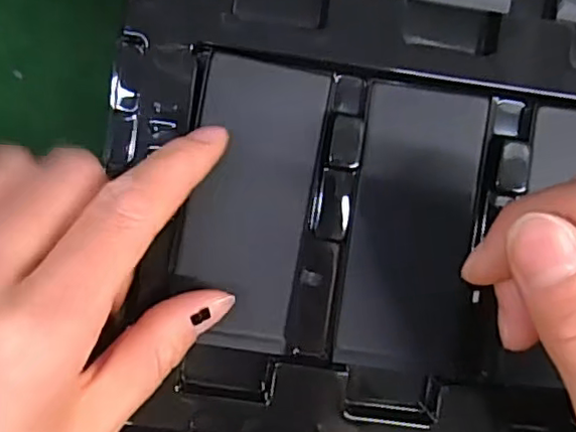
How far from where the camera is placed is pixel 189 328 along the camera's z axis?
0.633 ft

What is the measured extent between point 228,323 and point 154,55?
0.095m

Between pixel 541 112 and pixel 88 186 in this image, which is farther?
pixel 541 112

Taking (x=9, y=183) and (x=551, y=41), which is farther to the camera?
(x=551, y=41)

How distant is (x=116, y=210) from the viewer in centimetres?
16.3

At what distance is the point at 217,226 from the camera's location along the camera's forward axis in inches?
8.58

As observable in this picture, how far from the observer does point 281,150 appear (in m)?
0.220

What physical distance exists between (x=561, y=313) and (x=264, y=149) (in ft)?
0.362

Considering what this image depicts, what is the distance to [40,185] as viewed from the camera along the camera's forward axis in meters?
0.170

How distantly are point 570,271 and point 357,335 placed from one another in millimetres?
94

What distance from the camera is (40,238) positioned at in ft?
0.525

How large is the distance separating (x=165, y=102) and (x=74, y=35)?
8.3 centimetres

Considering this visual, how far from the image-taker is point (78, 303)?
0.154 meters

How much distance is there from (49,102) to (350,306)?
15.4 centimetres

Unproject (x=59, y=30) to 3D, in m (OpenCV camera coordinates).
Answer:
(-0.098, -0.079, 0.262)

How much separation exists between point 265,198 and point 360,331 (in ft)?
0.190

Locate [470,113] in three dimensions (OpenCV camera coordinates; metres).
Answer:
(0.064, -0.036, 0.226)

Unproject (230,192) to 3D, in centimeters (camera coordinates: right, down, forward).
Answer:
(-2.0, -0.8, 21.8)

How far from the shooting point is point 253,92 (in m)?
0.217

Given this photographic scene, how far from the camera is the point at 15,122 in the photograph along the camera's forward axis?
264mm
